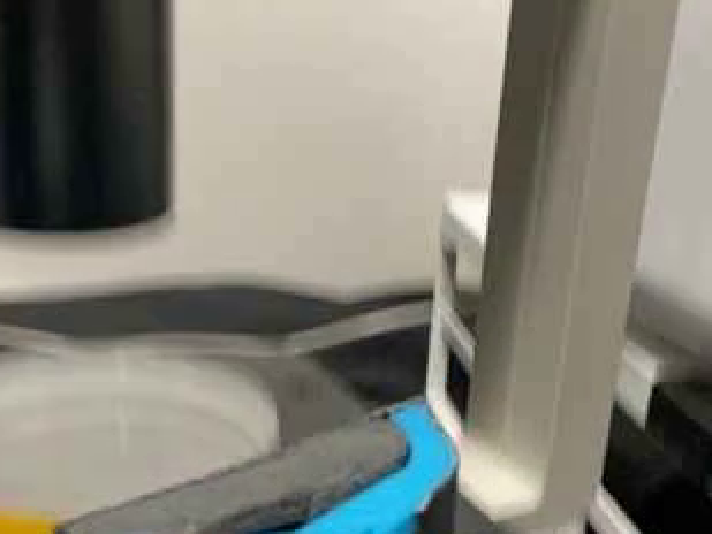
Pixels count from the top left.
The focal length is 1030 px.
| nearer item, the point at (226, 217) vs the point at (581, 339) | The point at (581, 339). |
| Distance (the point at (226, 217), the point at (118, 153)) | 24.1 inches. |
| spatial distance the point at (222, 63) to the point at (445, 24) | 6.7 inches. |
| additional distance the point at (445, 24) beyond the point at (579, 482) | 20.4 inches. |
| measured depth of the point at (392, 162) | 31.9 inches. |
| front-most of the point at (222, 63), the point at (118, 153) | The point at (118, 153). |
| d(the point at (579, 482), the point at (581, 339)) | 1.6 inches. |
